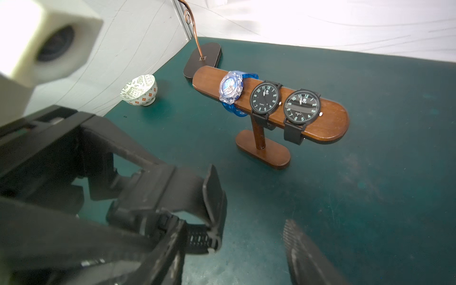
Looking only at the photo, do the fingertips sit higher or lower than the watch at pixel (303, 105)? lower
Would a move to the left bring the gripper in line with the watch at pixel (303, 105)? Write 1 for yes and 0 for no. 0
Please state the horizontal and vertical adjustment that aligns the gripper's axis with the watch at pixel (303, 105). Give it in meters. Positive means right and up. 0.079, 0.037
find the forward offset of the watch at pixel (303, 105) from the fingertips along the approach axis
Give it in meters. 0.120
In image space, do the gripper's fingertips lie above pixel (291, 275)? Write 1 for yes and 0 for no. 1
